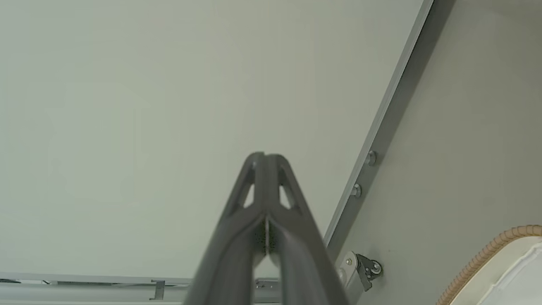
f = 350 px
**Checking: how far is the spot at (434,294) from the spot at (364,147)? I need it in cm. Tell me briefly.**
Close to 32.3 cm.

**What's the camera depth reading for the spot at (485,301)? I need it in cm. Tell me briefly.**
It's 43.1 cm away.

**Based on this photo, what's the distance between the spot at (485,301) and the spot at (72,286)? I need it in cm. Tell me briefly.**
Approximately 85.5 cm.

**Checking: how far is the spot at (434,294) from my camera right now? I need it in cm. Tell me briefly.**
Somewhere near 66.4 cm.

**What distance is the spot at (112,210) from the camera at? I need it in cm. Tell me briefly.**
The depth is 76.8 cm.

**From the camera's point of view, how much farther is the spot at (72,286) than the spot at (87,102)? I need it in cm. Tell me briefly.**
Something like 20.0 cm.

**Camera-to-spot at (93,191) range? I need it in cm. Tell me briefly.**
Depth: 73.2 cm.

**What's the depth to the spot at (364,147)? I need it in cm. Tell me briefly.**
I'd say 80.4 cm.

